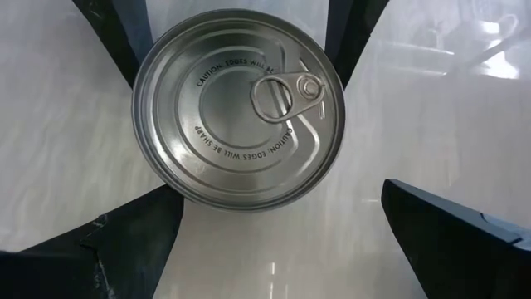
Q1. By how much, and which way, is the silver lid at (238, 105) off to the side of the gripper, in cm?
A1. left by 1.9 centimeters

